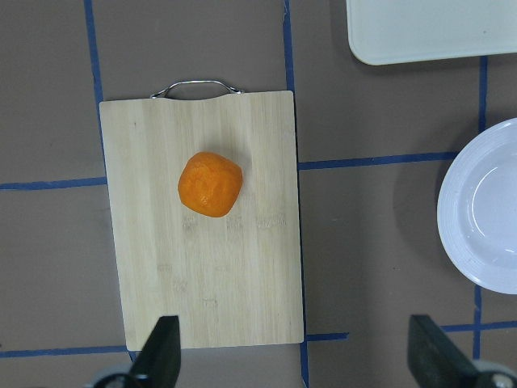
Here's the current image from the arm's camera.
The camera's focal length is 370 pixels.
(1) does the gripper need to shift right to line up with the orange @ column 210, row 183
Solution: Nope.
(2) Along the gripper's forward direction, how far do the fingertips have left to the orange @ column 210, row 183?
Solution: The orange @ column 210, row 183: 25.3 cm.
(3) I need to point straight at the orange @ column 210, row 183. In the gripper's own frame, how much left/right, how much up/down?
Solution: Go 6.9 cm left and 4.2 cm up.
